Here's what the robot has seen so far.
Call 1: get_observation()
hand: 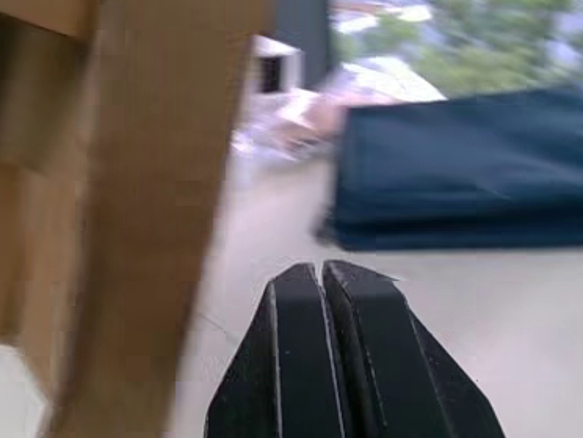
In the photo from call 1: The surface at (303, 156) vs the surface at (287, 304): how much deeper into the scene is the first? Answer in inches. about 22 in
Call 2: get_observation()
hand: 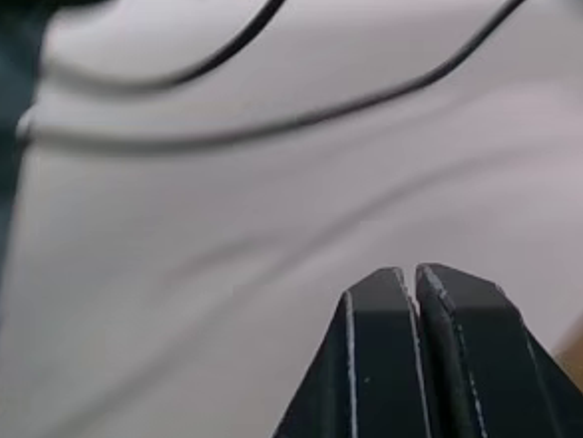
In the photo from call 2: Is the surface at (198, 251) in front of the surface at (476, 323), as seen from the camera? no
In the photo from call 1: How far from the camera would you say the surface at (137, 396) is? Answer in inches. about 3 in
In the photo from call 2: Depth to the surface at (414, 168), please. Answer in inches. about 11 in
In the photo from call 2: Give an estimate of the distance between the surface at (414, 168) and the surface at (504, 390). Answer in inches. about 9 in
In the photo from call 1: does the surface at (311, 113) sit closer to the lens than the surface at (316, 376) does no
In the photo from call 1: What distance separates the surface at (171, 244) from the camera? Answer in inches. about 3 in
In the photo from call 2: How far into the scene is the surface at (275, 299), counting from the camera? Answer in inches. about 10 in
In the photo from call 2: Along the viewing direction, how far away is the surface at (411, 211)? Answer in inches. about 11 in
